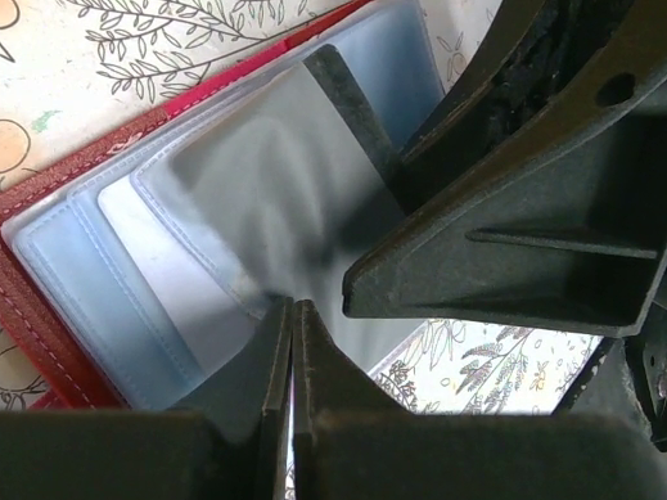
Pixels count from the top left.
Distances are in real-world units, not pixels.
The straight-line distance between the spot at 12,216 and the spot at 478,345 is 18 centimetres.
The scene depth at the spot at 46,134 is 12 centimetres.
Measured from the camera, the spot at 140,390 is 13 centimetres away.
The picture puts the spot at 12,216 at a depth of 11 centimetres.
